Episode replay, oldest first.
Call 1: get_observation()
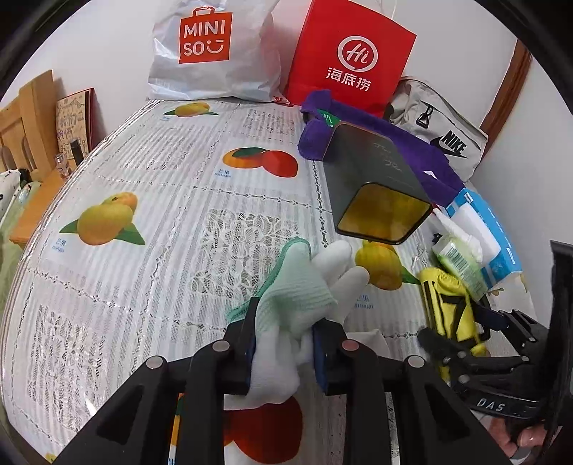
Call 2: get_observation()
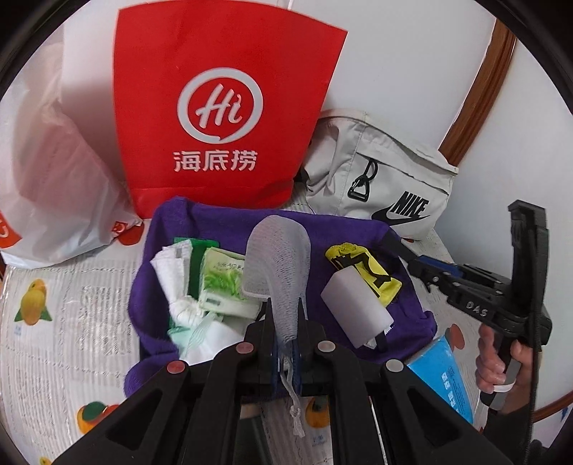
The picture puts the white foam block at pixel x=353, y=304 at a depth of 21.4 centimeters.
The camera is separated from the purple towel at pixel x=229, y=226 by 26.8 centimeters.
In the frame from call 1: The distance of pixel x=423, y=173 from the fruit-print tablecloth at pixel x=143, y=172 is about 35.6 centimeters.
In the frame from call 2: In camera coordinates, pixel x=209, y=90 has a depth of 16.0 centimeters.
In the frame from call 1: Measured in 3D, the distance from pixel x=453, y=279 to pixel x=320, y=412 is 17.5 centimeters.
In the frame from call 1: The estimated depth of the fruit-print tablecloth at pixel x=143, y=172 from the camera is 18.3 centimeters.
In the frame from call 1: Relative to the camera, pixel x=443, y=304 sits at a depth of 15.9 centimeters.
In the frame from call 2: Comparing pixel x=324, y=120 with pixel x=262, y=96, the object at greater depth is pixel x=324, y=120.
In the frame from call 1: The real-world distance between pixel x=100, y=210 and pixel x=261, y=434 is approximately 21.3 centimeters.
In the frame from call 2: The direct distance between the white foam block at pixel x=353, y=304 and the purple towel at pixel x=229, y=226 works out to 17.2 centimeters.
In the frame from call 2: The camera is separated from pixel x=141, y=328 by 15.1 centimeters.
